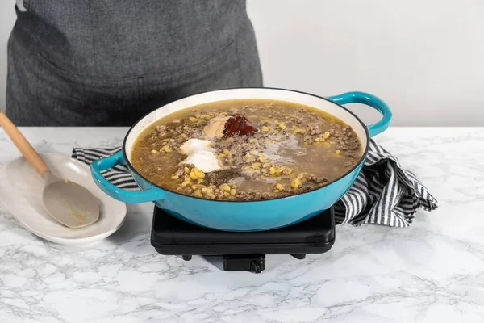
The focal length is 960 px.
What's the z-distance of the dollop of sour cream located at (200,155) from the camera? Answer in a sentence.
The estimated depth of the dollop of sour cream located at (200,155) from the camera is 121.4 centimeters.
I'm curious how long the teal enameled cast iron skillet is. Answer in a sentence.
The true length of the teal enameled cast iron skillet, not its pixel size, is 34.1 centimeters.
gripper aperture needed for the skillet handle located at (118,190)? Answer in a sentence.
From the image, the width of the skillet handle located at (118,190) is estimated at 4.6 centimeters.
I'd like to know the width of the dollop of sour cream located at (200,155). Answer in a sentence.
The span of the dollop of sour cream located at (200,155) from edge to edge is 3.6 centimeters.
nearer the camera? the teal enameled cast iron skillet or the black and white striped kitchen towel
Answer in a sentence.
Between the teal enameled cast iron skillet and the black and white striped kitchen towel, the one closer to the camera is the teal enameled cast iron skillet.
